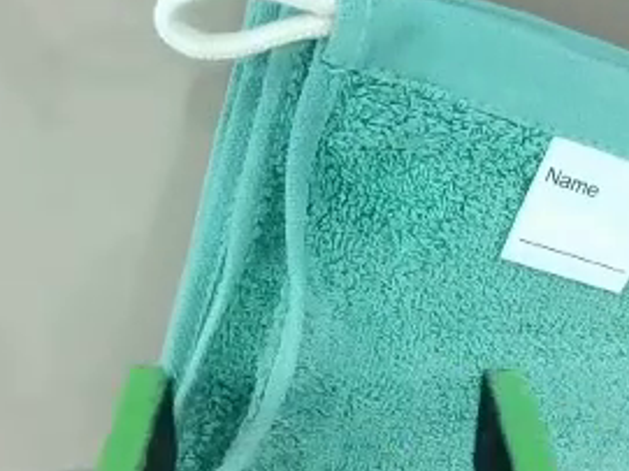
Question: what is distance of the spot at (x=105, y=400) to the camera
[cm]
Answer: About 23.3 centimetres.

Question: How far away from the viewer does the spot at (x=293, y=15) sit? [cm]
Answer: About 15.6 centimetres.

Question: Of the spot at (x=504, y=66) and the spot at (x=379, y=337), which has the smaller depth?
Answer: The spot at (x=504, y=66).

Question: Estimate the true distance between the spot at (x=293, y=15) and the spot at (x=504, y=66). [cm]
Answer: About 4.2 centimetres.

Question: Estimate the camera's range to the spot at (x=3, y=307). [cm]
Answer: About 22.2 centimetres.

